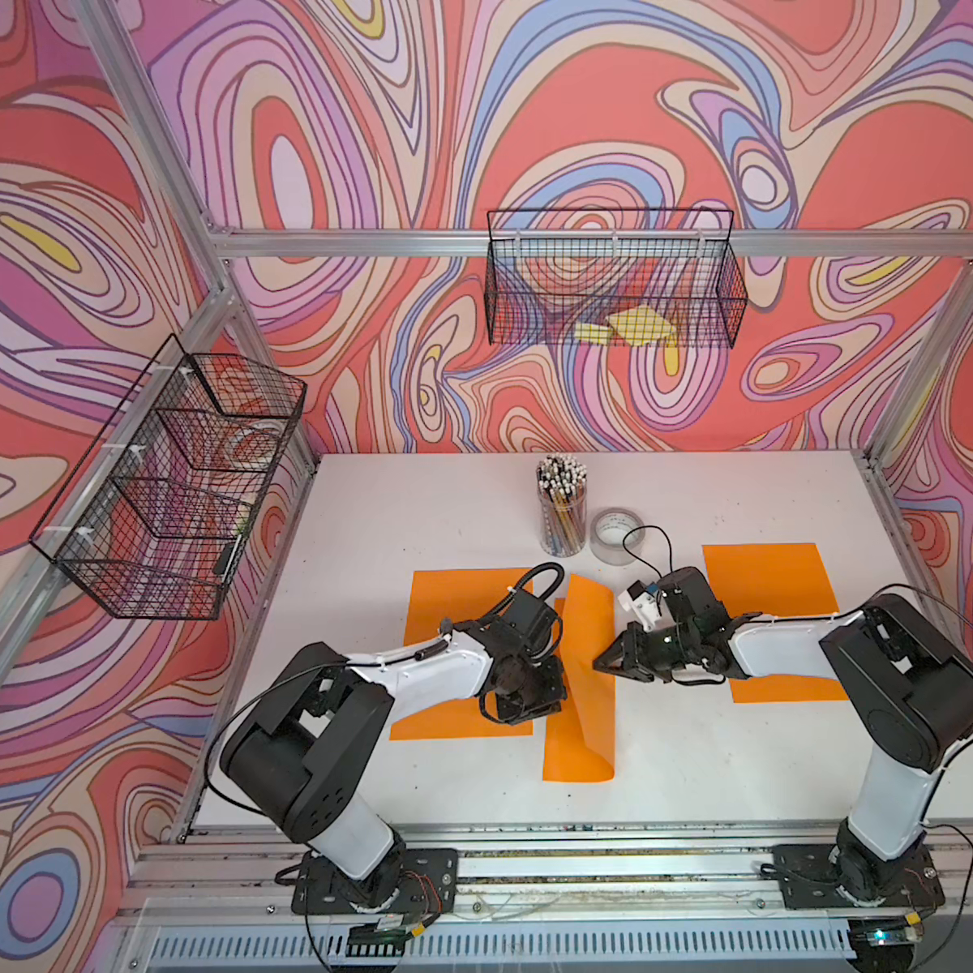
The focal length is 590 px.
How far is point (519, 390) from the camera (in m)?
1.152
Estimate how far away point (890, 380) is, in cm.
114.8
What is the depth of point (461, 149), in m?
0.841
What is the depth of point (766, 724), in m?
0.880
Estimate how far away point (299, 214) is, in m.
0.891
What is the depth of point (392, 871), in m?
0.660
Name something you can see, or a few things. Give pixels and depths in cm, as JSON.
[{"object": "yellow sticky notes", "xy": [640, 323], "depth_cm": 93.1}, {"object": "clear cup of pencils", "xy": [561, 479], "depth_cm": 94.7}, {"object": "aluminium frame rail", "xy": [298, 901], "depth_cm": 73.2}]
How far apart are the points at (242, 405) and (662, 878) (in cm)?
96.8
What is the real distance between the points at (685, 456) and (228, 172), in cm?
92.8
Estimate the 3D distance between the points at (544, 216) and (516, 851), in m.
0.911
